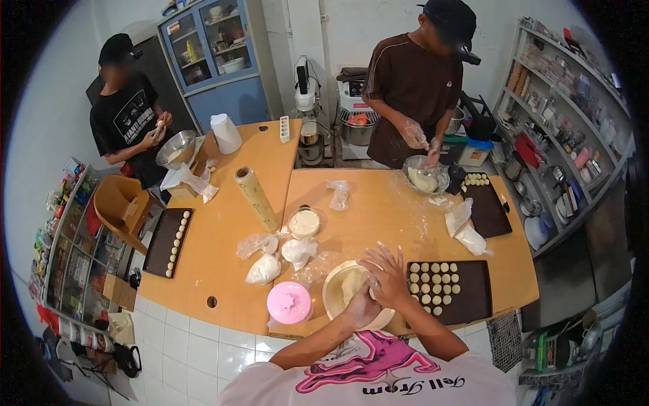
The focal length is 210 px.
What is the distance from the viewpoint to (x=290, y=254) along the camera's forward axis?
0.659m

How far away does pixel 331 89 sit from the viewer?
1848mm

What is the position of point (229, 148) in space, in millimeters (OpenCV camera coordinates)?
(-524, -305, 1026)

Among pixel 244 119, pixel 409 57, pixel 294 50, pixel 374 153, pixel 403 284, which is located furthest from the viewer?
pixel 244 119

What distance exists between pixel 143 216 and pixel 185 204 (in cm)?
110.7

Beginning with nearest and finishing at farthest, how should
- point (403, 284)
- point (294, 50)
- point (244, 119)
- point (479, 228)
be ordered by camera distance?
point (403, 284) → point (479, 228) → point (294, 50) → point (244, 119)

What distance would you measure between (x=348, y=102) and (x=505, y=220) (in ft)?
4.488

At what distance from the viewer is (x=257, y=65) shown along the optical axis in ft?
4.461

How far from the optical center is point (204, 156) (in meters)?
1.046

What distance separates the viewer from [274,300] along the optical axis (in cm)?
49.4

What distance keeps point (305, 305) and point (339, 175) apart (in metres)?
0.590

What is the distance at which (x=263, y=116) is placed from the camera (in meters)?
1.747

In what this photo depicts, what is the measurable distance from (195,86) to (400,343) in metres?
2.234

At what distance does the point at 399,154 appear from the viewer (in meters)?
0.886

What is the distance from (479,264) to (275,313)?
740 millimetres

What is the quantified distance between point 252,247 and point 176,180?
519 mm

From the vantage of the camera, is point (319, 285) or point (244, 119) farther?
point (244, 119)

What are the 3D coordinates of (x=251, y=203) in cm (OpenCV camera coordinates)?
(-22.9, -0.3, 62.2)

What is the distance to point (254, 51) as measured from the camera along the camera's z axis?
1246 millimetres

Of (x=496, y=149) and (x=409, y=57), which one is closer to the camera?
(x=409, y=57)

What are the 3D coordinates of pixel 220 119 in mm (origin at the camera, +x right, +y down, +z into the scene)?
(-567, -464, 964)

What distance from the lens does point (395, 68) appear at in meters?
0.651
